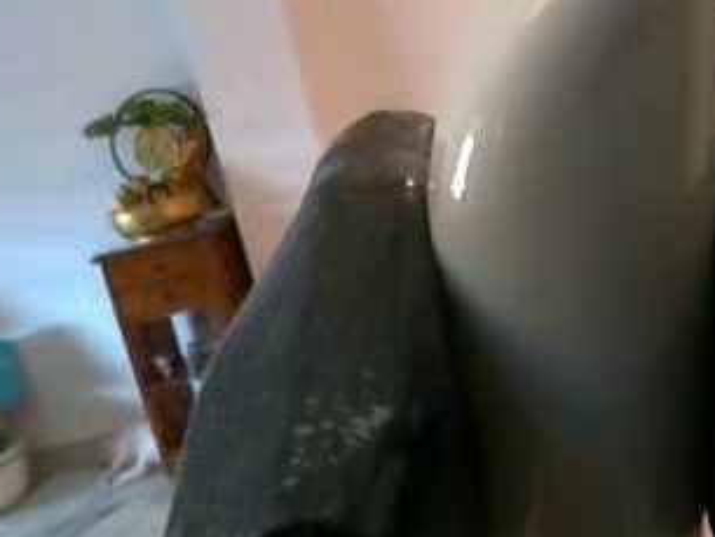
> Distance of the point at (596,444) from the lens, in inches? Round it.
3
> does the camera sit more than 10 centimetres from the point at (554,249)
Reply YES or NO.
NO
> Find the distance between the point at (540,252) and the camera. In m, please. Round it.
0.06
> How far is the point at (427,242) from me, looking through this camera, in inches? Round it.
3
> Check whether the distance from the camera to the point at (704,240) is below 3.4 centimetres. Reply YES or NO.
NO
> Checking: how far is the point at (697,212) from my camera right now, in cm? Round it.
6
